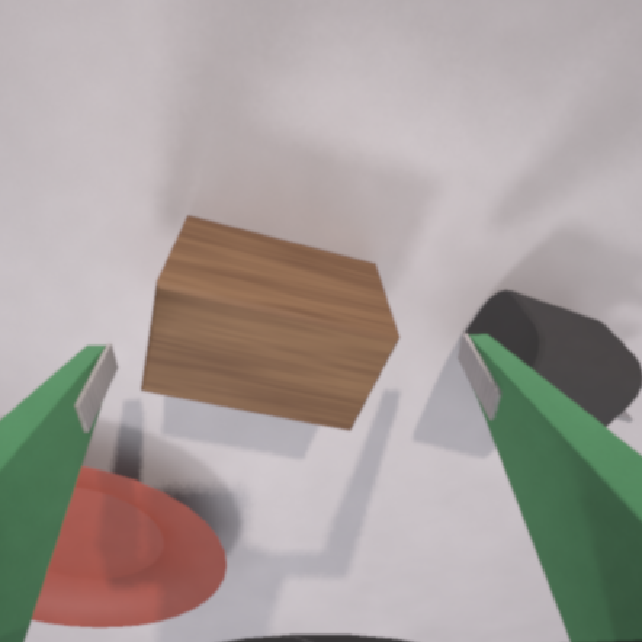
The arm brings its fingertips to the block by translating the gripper 0.005 m left, 0.012 m up and 0.006 m back.
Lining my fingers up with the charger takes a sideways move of 0.073 m right.
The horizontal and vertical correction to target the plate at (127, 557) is 0.080 m left and 0.153 m down.
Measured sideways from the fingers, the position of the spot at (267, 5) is 0.004 m left.
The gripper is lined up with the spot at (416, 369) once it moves 0.046 m right and 0.035 m down.
